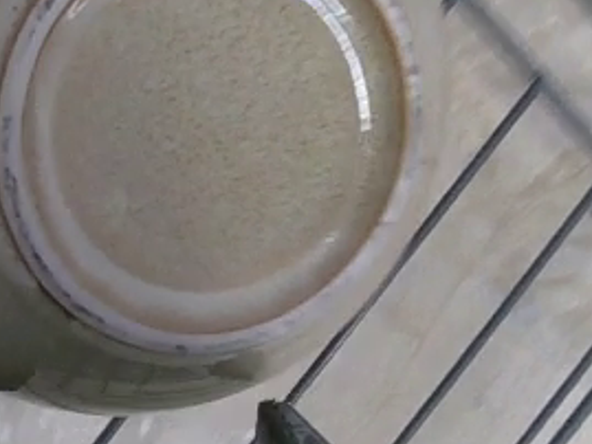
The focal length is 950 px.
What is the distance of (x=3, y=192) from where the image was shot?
11.2 centimetres

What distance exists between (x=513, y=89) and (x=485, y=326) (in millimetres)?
63

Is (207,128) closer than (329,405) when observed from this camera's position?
Yes

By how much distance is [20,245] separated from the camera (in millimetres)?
113

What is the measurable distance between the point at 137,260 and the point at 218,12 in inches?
1.26

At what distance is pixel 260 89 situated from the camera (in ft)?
0.391

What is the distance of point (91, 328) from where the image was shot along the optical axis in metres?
0.118

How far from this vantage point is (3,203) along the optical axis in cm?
11.2

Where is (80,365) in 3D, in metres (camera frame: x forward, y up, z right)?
(0.124, -0.019, -0.029)

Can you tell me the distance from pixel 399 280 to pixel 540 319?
0.048 meters

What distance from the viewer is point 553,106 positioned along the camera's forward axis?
252mm

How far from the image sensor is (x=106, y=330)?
118 mm

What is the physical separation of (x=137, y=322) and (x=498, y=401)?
17.2 cm

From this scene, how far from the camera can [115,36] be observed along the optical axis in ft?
0.372

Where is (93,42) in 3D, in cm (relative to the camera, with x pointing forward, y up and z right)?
(11.3, 2.1, -2.5)

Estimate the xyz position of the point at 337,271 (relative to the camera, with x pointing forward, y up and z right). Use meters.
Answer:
(0.127, -0.007, 0.005)

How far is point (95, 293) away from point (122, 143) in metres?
0.019

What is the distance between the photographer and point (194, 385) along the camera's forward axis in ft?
0.433

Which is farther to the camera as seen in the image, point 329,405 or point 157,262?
point 329,405

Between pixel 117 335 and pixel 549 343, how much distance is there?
17.9 cm
